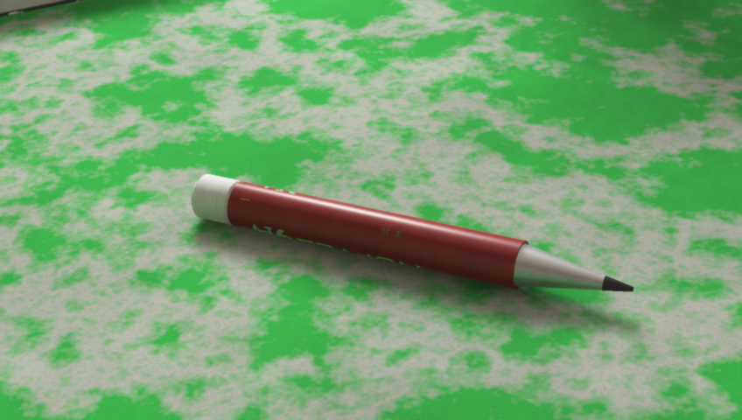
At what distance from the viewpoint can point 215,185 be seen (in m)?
0.348

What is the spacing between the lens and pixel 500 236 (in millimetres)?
316

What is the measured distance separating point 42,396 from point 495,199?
0.147 metres

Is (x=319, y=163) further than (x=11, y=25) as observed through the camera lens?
No

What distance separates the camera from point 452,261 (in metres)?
0.317

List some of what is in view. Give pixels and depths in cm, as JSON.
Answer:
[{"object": "marker", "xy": [391, 236], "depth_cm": 32.4}]

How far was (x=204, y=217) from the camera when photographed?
1.157 feet

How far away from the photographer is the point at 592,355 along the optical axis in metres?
0.292

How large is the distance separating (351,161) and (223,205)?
5.6cm

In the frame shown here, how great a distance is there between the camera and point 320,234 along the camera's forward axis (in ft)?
1.093

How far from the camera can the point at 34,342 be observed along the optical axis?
30.8 centimetres

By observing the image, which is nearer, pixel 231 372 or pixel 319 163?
pixel 231 372

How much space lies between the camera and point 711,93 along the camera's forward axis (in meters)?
0.413

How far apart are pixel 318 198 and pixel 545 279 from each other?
72 millimetres

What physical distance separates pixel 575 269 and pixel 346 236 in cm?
6.5

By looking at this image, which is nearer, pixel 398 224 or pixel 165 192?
pixel 398 224

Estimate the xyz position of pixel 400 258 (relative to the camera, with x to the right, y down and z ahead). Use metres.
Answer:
(0.008, 0.014, 0.325)

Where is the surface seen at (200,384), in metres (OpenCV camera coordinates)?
(-0.042, 0.043, 0.290)
